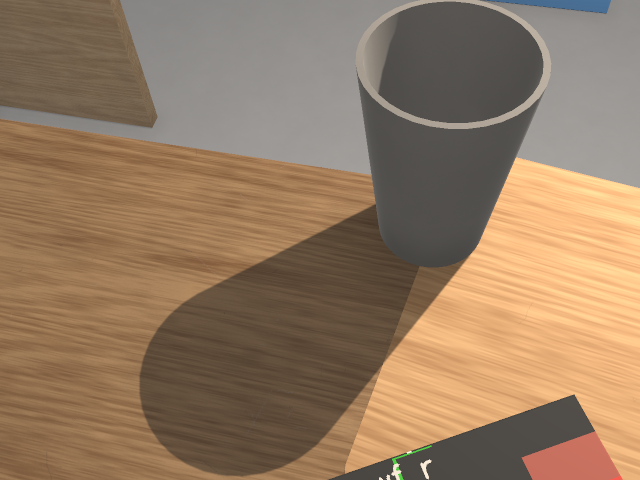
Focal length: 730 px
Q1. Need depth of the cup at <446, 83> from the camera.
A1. around 348 millimeters

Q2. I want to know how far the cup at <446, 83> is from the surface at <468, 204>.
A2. around 64 millimeters

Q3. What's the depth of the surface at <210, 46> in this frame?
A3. around 1752 millimeters

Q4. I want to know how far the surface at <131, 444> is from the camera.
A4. around 327 millimeters

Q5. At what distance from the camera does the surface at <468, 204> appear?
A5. around 322 millimeters

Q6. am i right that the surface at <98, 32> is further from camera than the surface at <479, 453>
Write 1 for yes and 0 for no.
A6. 1

